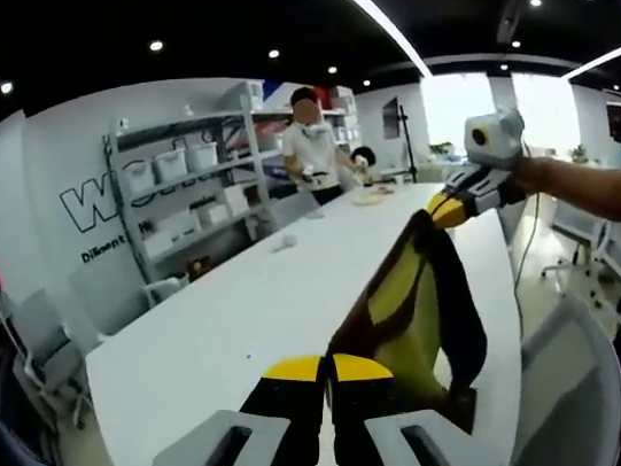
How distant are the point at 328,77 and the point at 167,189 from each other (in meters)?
4.00

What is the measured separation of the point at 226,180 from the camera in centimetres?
307.9

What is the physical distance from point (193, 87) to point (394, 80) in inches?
174.93

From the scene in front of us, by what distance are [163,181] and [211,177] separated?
1086 millimetres

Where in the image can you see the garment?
(414, 302)

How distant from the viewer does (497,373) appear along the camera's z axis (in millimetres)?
300

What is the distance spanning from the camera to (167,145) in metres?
2.35

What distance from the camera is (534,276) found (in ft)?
4.65

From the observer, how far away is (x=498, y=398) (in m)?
0.25

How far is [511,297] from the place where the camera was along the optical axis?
0.47m

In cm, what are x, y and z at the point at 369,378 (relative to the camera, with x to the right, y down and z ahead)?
(2.1, 5.4, 7.8)

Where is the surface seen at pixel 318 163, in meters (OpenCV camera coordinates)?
(0.059, -0.547, 1.870)

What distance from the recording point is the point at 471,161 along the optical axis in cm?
27.2

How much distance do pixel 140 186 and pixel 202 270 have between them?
105.3cm

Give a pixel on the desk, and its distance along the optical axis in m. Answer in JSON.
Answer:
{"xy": [231, 313], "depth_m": 0.726}

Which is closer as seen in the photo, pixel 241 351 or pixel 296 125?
pixel 241 351

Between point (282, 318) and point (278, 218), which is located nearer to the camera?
point (282, 318)

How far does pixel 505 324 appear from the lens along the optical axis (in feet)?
1.31

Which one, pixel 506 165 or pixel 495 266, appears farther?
pixel 495 266
